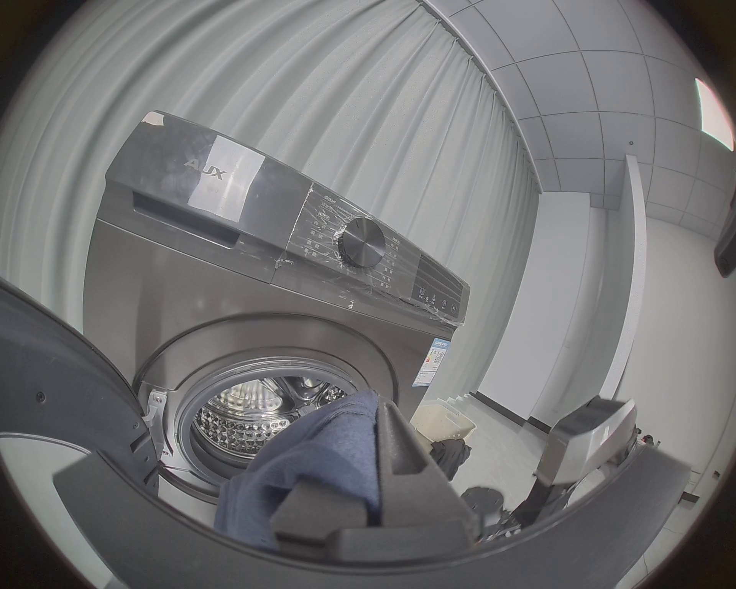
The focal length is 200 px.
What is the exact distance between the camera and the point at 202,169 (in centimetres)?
13.5

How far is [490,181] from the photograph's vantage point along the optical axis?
1.303 m

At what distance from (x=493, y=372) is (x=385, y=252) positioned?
251.1cm

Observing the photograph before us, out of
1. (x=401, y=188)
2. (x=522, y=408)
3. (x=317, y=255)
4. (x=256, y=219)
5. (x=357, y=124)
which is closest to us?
(x=256, y=219)

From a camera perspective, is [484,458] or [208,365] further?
[484,458]

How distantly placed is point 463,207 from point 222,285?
1377 millimetres

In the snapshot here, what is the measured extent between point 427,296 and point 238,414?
586 mm

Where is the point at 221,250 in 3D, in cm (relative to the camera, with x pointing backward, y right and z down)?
(-16.6, -14.3, -4.2)

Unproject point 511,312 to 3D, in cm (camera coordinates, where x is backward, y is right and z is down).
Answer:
(-209.3, 176.0, 23.5)

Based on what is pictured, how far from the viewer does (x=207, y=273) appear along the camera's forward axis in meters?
0.165

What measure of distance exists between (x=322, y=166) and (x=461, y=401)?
2387 millimetres

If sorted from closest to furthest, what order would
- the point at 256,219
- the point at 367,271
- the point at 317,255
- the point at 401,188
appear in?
the point at 256,219 → the point at 317,255 → the point at 367,271 → the point at 401,188

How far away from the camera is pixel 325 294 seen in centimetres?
23.4

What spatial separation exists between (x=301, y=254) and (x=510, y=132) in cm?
258.9

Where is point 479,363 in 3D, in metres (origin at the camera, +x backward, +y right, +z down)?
(-1.908, 1.213, 0.764)

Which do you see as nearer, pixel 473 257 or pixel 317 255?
pixel 317 255

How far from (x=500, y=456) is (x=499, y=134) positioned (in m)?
2.700

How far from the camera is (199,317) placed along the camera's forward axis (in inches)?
6.68

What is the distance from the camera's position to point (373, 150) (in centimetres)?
78.2

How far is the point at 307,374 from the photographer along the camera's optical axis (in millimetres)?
253

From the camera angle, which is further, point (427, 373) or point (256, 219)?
point (427, 373)

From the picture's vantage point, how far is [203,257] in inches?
6.26

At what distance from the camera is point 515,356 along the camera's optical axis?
190.8 centimetres
